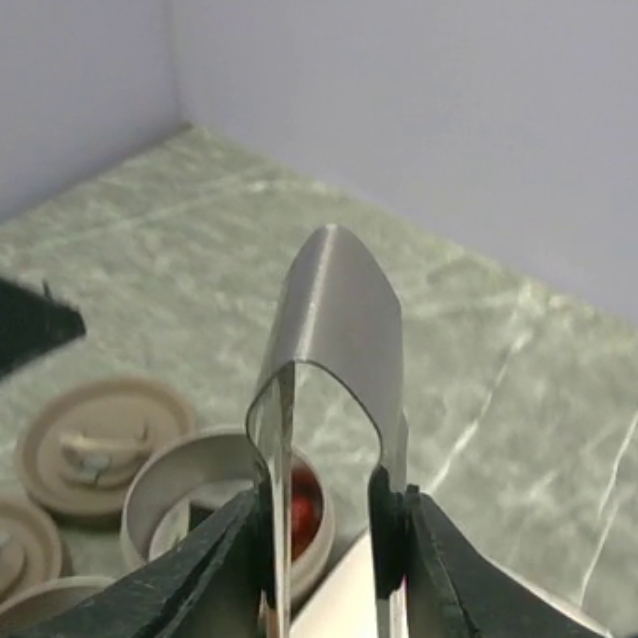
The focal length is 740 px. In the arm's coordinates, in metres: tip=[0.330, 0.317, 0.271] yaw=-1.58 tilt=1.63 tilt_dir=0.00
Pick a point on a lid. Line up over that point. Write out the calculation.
Lid: pixel (79, 452)
Going straight down, the gripper lands at: (330, 510)
Error right in the picture ≈ -0.169 m
Error up in the picture ≈ 0.204 m
Picture right, in the arm's axes = (cos(yaw), sin(yaw)) = (cos(-1.58), sin(-1.58)) = (-0.009, -1.000)
Picture up, in the arm's axes = (-sin(yaw), cos(yaw)) = (1.000, -0.009)
Move = error right * picture right + error up * picture up = -0.169 * (-0.009, -1.000) + 0.204 * (1.000, -0.009) = (0.206, 0.167) m
New position = tip + move = (0.330, 0.317) + (0.206, 0.167) = (0.536, 0.484) m
Distance to move = sqrt(0.206^2 + 0.167^2) = 0.265 m
Lined up to begin with (within 0.02 m)? 0.265 >= 0.02, so no
